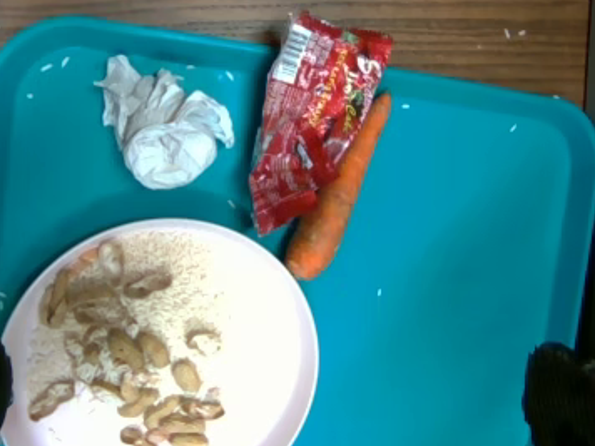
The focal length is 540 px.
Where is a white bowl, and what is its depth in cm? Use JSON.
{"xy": [54, 443], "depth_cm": 31.5}
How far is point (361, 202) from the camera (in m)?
0.36
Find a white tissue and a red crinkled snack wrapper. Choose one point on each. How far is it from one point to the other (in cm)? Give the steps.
White tissue: pixel (169, 126), depth: about 29.8 cm
Red crinkled snack wrapper: pixel (328, 67), depth: about 31.7 cm
Gap across the image: about 9.6 cm
Depth gap = 31.7 - 29.8 = 1.9 cm
Straight-line distance = sqrt(gap across the image^2 + depth gap^2) = sqrt(9.6^2 + 1.9^2) = 9.8 cm
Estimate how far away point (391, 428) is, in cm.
38.0
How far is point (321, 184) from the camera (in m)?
0.33
